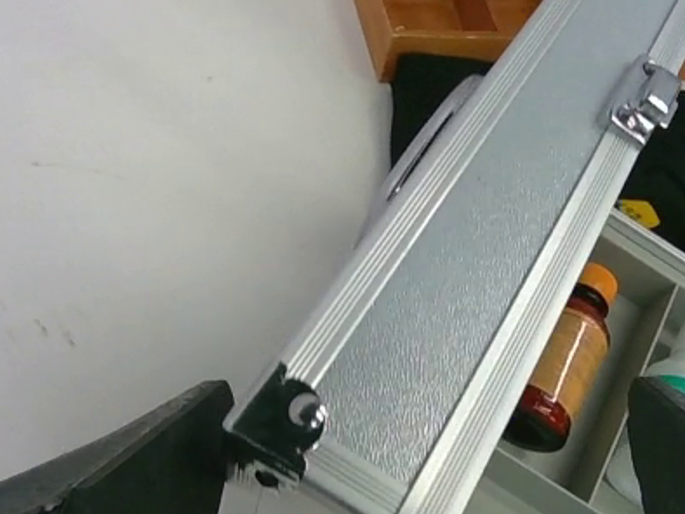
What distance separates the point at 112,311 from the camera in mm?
412

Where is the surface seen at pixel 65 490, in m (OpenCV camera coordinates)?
(-0.035, 0.030, 0.090)

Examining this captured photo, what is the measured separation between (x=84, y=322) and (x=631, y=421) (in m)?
0.341

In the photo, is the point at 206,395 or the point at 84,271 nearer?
the point at 206,395

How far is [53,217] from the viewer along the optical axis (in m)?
0.437

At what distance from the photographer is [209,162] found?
0.473 metres

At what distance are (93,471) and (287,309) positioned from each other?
1.090 ft

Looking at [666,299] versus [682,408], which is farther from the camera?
[666,299]

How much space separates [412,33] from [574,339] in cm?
28.3

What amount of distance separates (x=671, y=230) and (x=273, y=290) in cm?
28.3

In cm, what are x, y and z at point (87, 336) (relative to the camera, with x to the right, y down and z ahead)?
(-14.2, 4.5, 40.3)

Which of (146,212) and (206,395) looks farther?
(146,212)

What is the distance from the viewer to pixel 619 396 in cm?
31.9

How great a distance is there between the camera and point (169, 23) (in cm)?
52.8

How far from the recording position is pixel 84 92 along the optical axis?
19.10 inches

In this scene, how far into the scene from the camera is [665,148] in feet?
1.652

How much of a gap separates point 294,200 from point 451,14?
0.783ft

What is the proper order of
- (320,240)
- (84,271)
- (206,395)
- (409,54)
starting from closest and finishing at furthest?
(206,395) → (84,271) → (320,240) → (409,54)

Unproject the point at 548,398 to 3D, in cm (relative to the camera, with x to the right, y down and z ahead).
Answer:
(9.2, 6.3, 29.2)

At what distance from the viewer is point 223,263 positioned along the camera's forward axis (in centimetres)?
43.8

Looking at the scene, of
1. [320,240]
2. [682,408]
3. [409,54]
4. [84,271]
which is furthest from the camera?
[409,54]

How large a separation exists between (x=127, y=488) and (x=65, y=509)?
0.052ft

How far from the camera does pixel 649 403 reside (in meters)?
0.125
